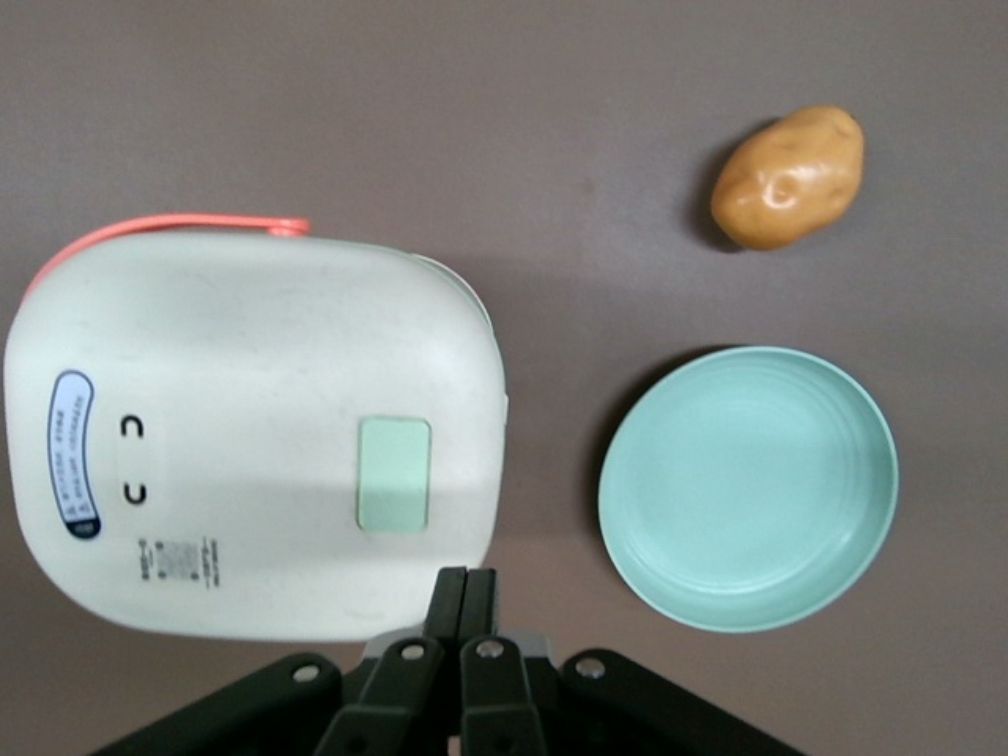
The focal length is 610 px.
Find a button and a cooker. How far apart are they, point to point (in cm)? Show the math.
Button: pixel (396, 474), depth ≈ 21.9 cm
Cooker: pixel (254, 433), depth ≈ 21.3 cm
Offset across the image ≈ 5.1 cm
Depth offset = 21.9 - 21.3 = 0.6 cm
Straight-line distance = sqrt(offset across the image^2 + depth offset^2) = sqrt(5.1^2 + 0.6^2) = 5.1 cm
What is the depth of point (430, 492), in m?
0.223
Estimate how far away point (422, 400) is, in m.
0.214
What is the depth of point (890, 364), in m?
0.407
